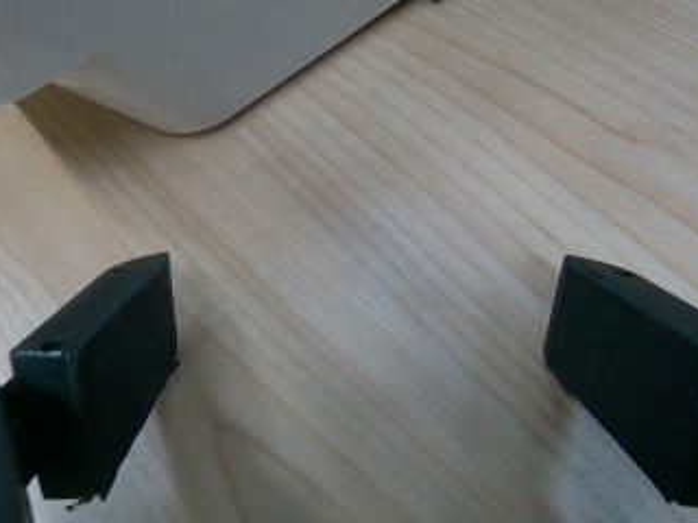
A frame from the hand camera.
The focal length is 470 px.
| the box @ <179, 66>–the spot at <162, 491> distance | 0.088 m. |
| the box @ <179, 66> depth value | 0.103 m. |
| camera-to-spot at <360, 77> distance | 0.139 m. |
| farther of the spot at <683, 31> and the spot at <295, 212> | The spot at <683, 31>. |
| the spot at <162, 491> range from camera | 0.085 m. |
| the spot at <107, 295> observed depth | 0.069 m. |
| sensor-to-spot at <230, 269> distance | 0.108 m. |
| the spot at <317, 188> depth (from camera) | 0.120 m. |
